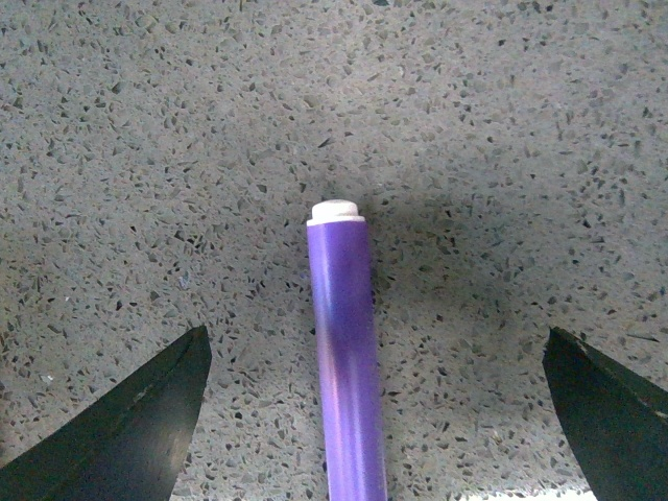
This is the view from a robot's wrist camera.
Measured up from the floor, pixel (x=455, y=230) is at 0 inches.
